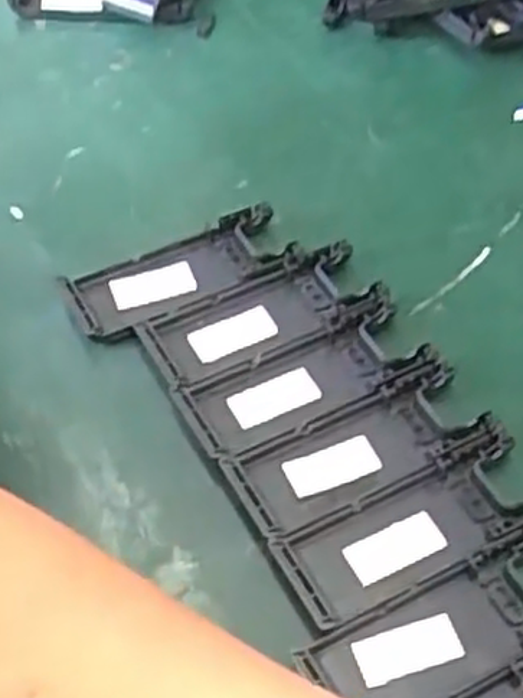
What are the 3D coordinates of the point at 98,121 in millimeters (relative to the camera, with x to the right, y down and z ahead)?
(-82, -114, 508)

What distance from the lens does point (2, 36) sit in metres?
0.56

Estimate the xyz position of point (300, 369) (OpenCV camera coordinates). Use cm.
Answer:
(1.6, 0.9, 40.3)

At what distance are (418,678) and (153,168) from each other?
0.27 meters

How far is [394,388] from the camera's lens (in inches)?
15.55

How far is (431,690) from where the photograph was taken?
1.057 ft

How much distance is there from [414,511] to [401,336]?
3.20 inches

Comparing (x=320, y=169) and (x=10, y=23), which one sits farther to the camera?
(x=10, y=23)

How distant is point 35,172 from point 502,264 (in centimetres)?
22.4

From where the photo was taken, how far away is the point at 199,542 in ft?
1.18

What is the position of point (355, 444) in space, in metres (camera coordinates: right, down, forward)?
(0.036, 0.037, 0.382)

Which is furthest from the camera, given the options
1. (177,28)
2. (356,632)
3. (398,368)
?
(177,28)

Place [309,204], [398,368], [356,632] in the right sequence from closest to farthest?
[356,632], [398,368], [309,204]

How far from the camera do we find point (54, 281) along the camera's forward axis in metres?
0.44

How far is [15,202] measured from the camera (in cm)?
47.3

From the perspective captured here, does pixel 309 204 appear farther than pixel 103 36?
No

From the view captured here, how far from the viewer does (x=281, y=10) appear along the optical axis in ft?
1.84

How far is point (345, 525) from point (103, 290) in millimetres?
156

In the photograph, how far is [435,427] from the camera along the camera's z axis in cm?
38.4

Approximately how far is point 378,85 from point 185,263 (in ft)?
0.52

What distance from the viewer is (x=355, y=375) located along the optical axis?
40.1 centimetres

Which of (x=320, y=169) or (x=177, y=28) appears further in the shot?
(x=177, y=28)

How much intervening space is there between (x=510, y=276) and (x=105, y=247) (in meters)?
0.18
